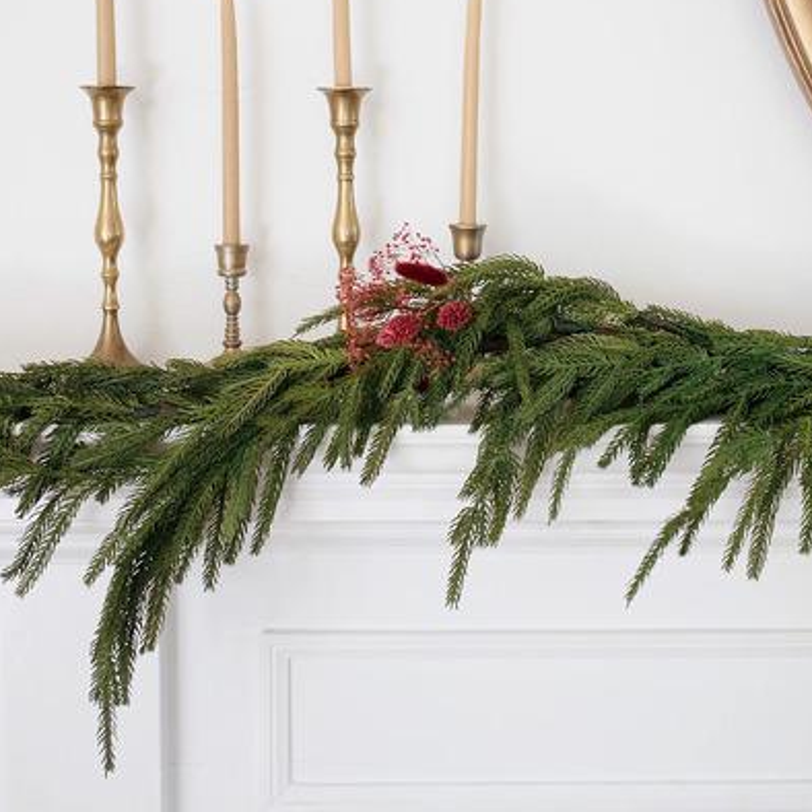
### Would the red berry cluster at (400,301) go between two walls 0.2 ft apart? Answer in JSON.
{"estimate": false}

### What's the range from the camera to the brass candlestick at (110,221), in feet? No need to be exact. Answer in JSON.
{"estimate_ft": 6}

